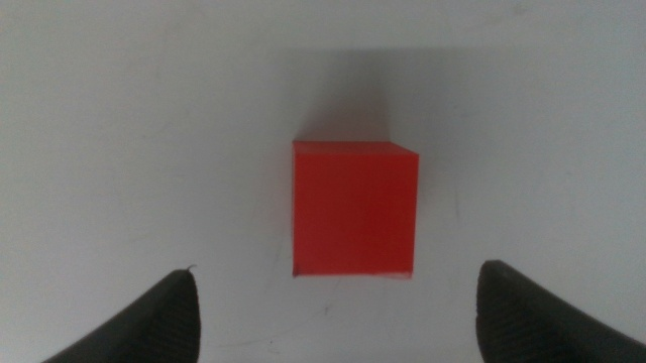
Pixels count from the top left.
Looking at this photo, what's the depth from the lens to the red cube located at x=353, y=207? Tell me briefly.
Maybe 17.0 centimeters.
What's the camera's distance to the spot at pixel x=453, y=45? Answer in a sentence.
It's about 22.3 centimeters away.
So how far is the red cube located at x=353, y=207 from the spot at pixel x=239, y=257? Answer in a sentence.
It's about 8.5 centimeters.
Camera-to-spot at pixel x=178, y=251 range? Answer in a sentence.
I'd say 22.7 centimeters.
